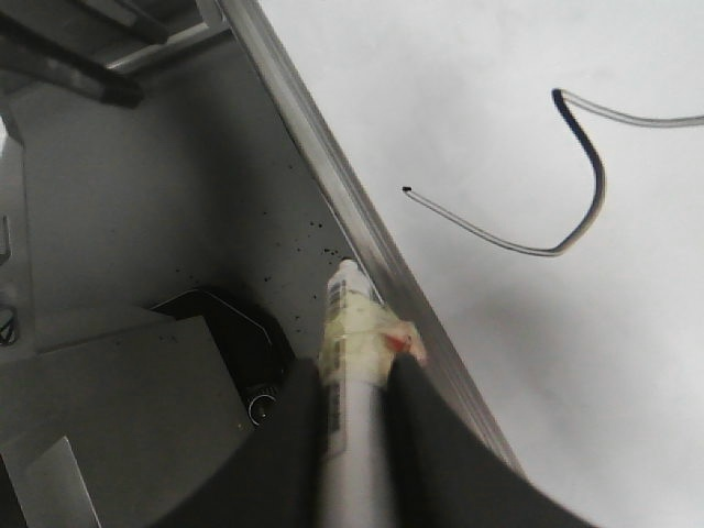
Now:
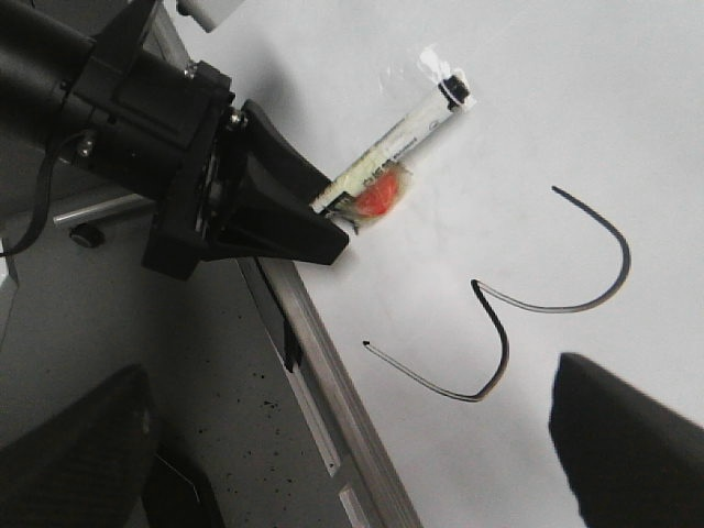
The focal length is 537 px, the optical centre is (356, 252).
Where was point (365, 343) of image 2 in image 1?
[406, 190]
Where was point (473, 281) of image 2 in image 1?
[555, 90]
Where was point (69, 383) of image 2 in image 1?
[136, 240]
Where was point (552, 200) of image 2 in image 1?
out of view
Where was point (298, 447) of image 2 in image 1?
hidden
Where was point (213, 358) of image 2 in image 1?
[269, 209]
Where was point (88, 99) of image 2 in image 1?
moved
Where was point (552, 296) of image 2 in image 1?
[679, 101]
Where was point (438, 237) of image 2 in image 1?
[502, 29]
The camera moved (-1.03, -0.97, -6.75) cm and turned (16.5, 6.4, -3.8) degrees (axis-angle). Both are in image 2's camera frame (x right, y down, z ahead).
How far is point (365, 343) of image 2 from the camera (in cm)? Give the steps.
Same point in image 1: (406, 190)
Lens distortion: small
Corrected for the turn = (406, 190) rotated by (-16.5, -6.4, 3.8) degrees = (345, 347)
Shift in x = 345 - 365 = -20 px
Pixels from centre = 345 - 356 = -11 px
Depth = (focal length · move right - pixels from centre · move ahead) / shift = (537 · (-1.03) - (-11) · (-6.75)) / (-20) = (-553.11 - 74.25) / (-20) = -627.36 / (-20) = 31.4 cm
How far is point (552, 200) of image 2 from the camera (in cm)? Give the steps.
Same point in image 1: out of view, so can't triangulate
Depth by eye ≈ 25.1 cm
